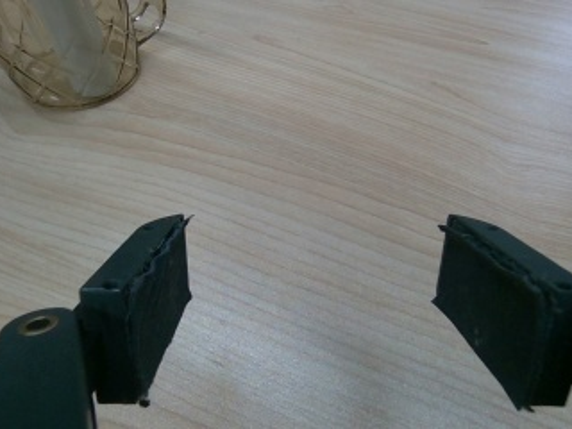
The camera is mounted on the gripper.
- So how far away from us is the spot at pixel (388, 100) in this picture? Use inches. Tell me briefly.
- The camera is separated from the spot at pixel (388, 100) by 8.6 inches.
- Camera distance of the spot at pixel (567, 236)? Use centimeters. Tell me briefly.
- From where the picture was taken, the spot at pixel (567, 236) is about 17.1 centimeters away.
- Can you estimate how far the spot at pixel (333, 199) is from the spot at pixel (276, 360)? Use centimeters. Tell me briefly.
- The distance from the spot at pixel (276, 360) to the spot at pixel (333, 199) is 7.6 centimeters.
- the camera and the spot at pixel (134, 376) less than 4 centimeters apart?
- No.
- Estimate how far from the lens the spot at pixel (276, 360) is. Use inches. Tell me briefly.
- Looking through the camera, the spot at pixel (276, 360) is about 5.4 inches away.
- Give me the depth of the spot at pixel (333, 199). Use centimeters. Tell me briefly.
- The distance from the camera to the spot at pixel (333, 199) is 17.9 centimeters.
